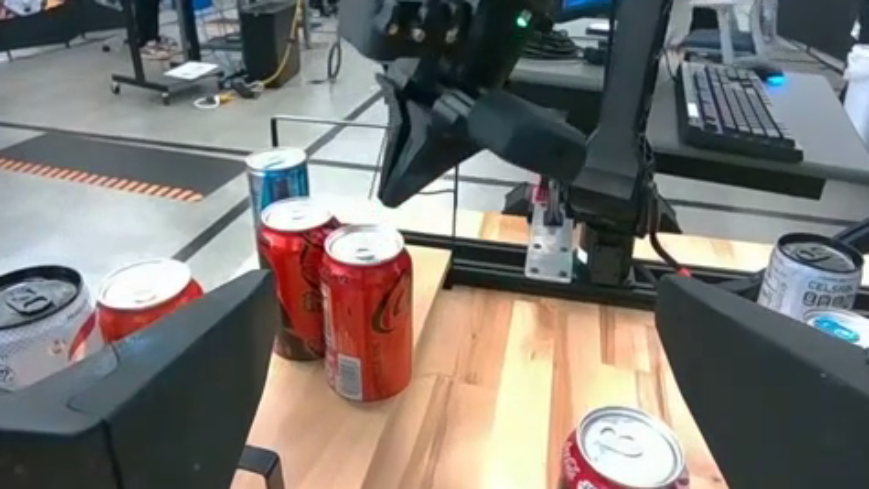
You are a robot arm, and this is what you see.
Determine whether the red Zero can at pixel <626, 478> or the blue can at pixel <277, 167> is closer to the gripper's fingertip.
red Zero can
